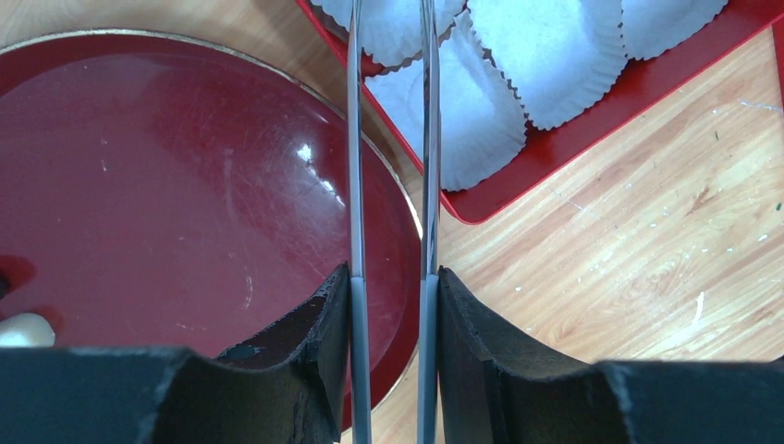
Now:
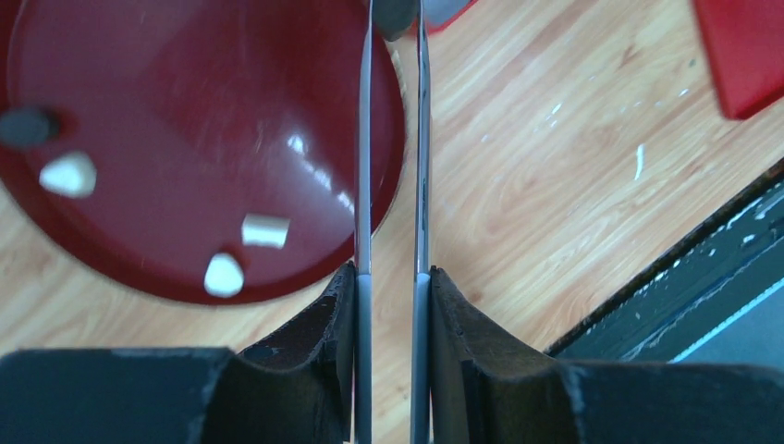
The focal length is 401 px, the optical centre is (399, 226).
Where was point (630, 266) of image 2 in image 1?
hidden
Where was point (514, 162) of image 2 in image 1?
[551, 312]
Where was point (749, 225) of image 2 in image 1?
out of view
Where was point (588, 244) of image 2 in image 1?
hidden
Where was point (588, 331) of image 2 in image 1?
out of view
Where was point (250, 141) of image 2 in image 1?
[239, 299]
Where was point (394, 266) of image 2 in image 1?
[404, 413]
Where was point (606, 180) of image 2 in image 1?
[657, 328]
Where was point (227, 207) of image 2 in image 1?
hidden
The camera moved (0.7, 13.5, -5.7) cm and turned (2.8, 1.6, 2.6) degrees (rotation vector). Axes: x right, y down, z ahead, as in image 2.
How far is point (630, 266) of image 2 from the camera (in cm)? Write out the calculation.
Same point in image 1: hidden, so can't triangulate
Depth: about 42.7 cm
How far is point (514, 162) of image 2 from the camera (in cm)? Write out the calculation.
Same point in image 1: (551, 312)
Lens distortion: small
With the camera's turn undone = (551, 312) rotated by (-2.8, -1.6, -2.6) degrees = (544, 325)
Parallax in y = 325 - 162 = 163 px
Pixels from centre = 325 - 226 = 99 px
Depth = (focal length * move down - pixels from centre * move ahead) / parallax = (401 * 13.5 - 99 * (-5.7)) / 163 = (5413.5 - (-564.3)) / 163 = 5977.8 / 163 = 36.7 cm
